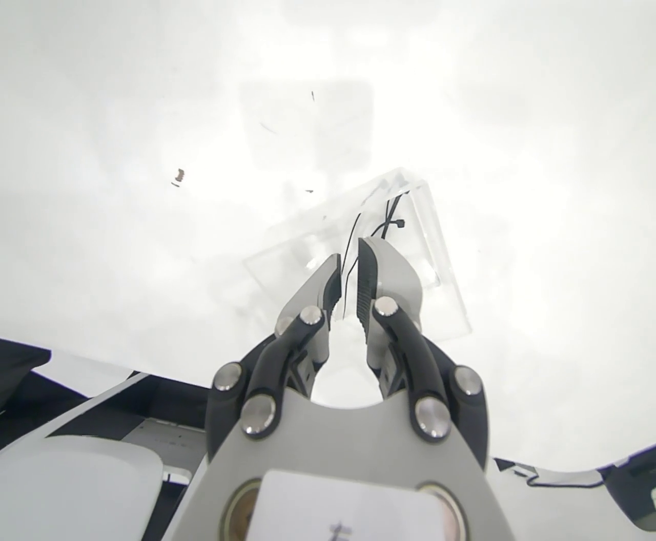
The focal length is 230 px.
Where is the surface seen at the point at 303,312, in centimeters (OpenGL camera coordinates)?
(-1.7, -2.3, -8.8)

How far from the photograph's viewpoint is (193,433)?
505 millimetres

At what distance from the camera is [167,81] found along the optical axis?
0.370ft

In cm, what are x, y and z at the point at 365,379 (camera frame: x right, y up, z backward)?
(1.7, -11.9, -21.3)

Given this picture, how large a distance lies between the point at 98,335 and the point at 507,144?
33.7cm

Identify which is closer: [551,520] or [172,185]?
[172,185]

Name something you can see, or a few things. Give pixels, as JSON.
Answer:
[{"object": "clear box", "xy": [446, 267]}]

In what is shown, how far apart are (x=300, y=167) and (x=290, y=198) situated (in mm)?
19

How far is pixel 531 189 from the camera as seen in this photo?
5.17 inches

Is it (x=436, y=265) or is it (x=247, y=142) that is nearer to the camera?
(x=247, y=142)

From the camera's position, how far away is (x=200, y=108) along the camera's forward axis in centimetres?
11.8

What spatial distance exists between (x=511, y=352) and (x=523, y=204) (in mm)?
130

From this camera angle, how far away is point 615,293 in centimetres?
16.1

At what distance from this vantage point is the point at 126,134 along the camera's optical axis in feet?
0.407

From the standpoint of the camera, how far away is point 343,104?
0.115 m

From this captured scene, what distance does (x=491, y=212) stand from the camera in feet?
0.453

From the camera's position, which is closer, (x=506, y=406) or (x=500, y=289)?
(x=500, y=289)

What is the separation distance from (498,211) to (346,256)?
0.321ft
